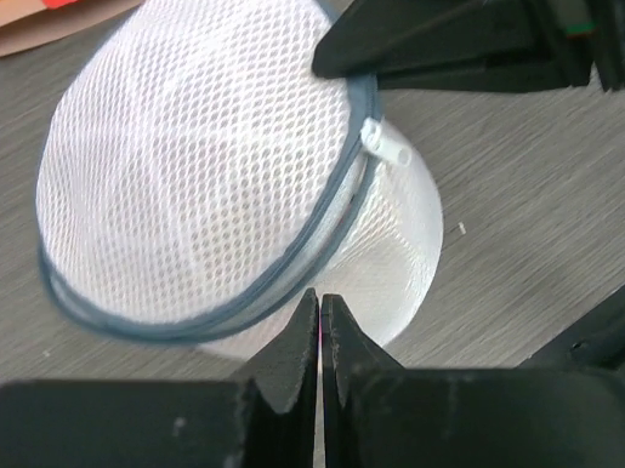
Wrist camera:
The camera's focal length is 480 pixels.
* **point column 543, row 275 z distance from camera:** 32.3 cm
* **point column 114, row 180 z-depth:** 19.4 cm
* **point column 544, row 264 range from camera:** 32.4 cm
* **proximity winner point column 612, row 227 vs point column 390, row 227:** point column 390, row 227
* **point column 534, row 270 z-depth:** 32.3 cm
